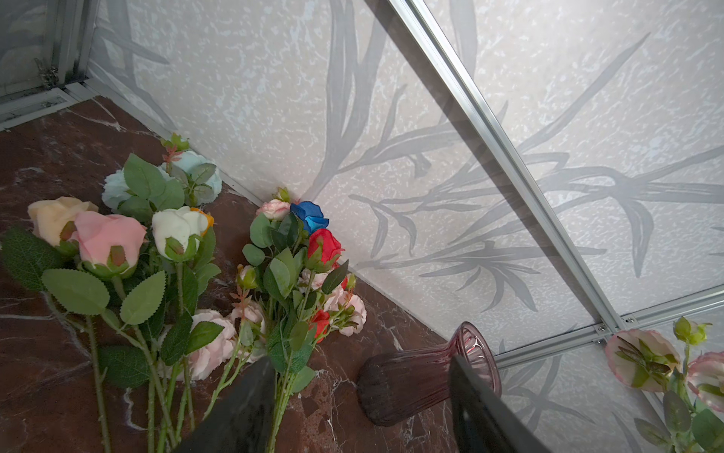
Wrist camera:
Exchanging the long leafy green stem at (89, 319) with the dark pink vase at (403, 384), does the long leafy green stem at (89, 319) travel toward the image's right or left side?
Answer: right
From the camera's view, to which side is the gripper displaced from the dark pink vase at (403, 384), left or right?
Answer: left
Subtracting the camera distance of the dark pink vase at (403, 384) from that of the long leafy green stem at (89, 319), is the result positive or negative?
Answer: negative
